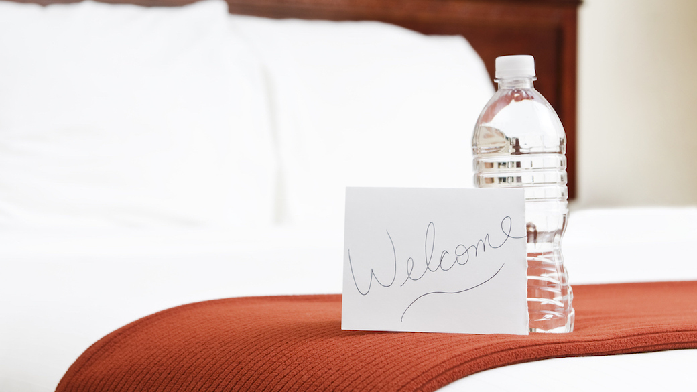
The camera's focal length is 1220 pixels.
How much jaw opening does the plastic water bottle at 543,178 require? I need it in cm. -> about 7.6 centimetres
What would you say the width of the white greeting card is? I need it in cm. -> about 14.0 centimetres
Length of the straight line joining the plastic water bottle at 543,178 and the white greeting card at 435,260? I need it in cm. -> about 20.2 centimetres
